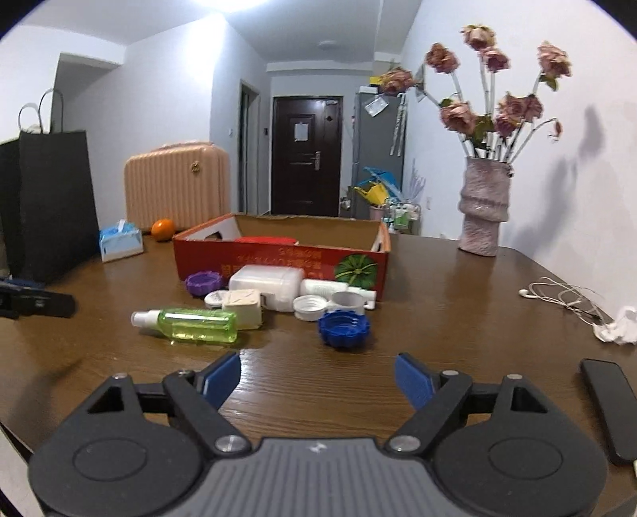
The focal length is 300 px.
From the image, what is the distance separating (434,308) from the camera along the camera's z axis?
38.7 cm

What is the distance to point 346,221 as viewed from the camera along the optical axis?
0.58 m

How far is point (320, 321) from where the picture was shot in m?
0.30

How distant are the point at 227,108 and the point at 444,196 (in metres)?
2.60

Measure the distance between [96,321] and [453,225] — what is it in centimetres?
152.8

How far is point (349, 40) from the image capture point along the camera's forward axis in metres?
2.81

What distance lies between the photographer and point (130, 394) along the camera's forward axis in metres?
0.07

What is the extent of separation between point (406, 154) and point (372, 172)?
0.46m

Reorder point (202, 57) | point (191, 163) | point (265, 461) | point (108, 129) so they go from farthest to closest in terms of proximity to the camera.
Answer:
point (108, 129)
point (202, 57)
point (191, 163)
point (265, 461)

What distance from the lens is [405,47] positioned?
7.803ft

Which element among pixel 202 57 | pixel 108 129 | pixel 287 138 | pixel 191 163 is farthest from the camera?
pixel 287 138

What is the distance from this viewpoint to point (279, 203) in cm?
484.8

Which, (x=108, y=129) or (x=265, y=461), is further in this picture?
(x=108, y=129)

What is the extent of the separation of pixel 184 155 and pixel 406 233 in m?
1.82

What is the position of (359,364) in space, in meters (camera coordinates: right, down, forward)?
(0.037, 0.074, 0.273)

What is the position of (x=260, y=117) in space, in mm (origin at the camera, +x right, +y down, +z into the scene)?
(-910, -2576, 3894)

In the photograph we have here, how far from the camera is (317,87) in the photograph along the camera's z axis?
13.144 feet

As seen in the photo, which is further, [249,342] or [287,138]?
[287,138]

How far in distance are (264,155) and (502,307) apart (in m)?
4.65

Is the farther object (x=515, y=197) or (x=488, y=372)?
(x=515, y=197)

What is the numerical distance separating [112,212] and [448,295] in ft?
12.36

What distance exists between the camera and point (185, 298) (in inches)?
15.08

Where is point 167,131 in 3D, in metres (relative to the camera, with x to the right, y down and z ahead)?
(-1.597, -1.628, 2.482)
